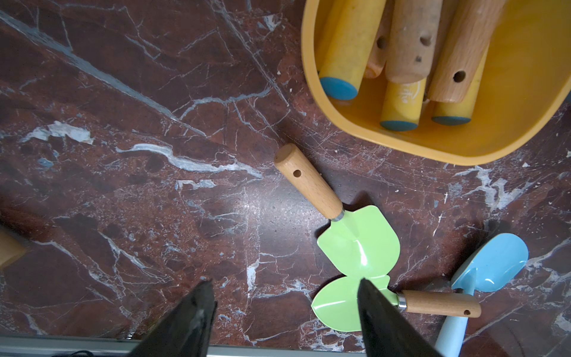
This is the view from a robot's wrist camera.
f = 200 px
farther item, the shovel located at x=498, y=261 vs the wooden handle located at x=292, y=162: The shovel.
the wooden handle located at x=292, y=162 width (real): 2cm.
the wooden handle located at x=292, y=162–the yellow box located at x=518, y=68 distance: 17cm.
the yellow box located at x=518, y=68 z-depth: 14cm.
